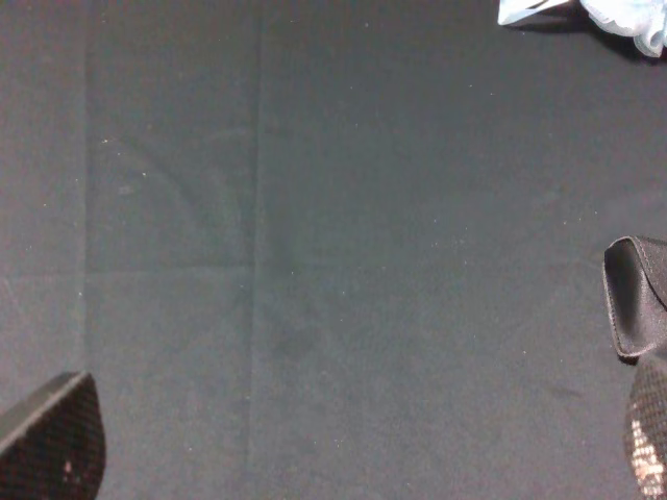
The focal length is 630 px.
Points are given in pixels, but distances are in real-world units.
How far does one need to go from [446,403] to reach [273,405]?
0.10 m

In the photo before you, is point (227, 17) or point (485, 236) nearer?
point (485, 236)

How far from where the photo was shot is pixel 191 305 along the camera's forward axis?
0.38 metres

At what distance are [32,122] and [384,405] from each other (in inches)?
12.32

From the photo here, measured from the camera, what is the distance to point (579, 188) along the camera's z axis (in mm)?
442

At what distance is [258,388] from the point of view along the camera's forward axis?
36.0cm

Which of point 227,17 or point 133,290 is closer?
point 133,290

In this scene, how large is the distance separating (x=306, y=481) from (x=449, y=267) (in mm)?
158

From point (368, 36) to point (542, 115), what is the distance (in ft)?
0.49

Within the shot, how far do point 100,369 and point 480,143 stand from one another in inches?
11.63

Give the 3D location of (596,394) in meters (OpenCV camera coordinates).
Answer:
(0.148, 0.081, 0.368)

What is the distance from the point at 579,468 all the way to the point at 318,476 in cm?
14.2

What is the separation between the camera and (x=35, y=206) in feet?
1.36

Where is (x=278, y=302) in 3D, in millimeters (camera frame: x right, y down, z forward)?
(-37, 30, 388)

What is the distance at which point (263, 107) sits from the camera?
46.6cm

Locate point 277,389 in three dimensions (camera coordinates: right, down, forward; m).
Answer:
(-0.035, 0.077, 0.361)

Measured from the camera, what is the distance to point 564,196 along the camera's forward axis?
43.8 centimetres

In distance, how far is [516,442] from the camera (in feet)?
1.16

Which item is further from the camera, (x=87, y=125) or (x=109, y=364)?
(x=87, y=125)

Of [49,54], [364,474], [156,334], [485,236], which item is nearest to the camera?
[364,474]

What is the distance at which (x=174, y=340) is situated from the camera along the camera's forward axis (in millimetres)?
372

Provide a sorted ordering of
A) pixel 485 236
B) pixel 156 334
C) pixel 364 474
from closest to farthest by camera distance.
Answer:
1. pixel 364 474
2. pixel 156 334
3. pixel 485 236

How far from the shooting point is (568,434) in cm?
35.5
